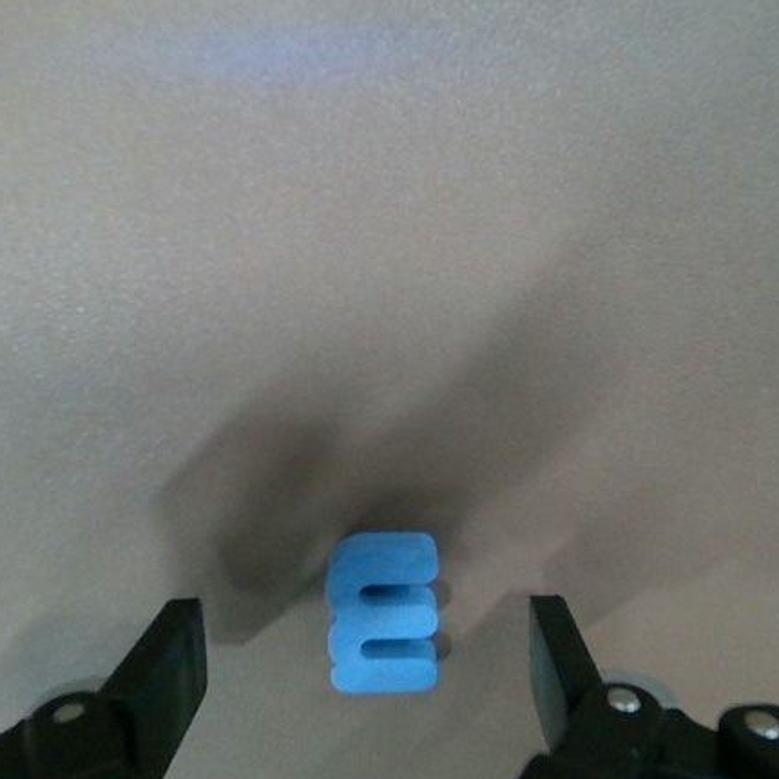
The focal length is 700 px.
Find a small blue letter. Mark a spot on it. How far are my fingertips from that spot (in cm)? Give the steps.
Where the fingertips would meet: pixel (367, 618), depth ≈ 16.4 cm
Small blue letter: pixel (383, 611), depth ≈ 14.9 cm
Ahead = object depth - fingertip depth = 14.9 - 16.4 = -1.5 cm
Right of the fingertips ≈ 0.4 cm
Down from the fingertips ≈ -0.7 cm
Total distance = √(ahead² + right² + down²) = √((-1.5)² + 0.4² + (-0.7)²) = 1.7 cm
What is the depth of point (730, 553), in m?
0.157
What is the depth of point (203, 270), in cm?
13.6
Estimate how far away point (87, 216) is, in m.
0.133
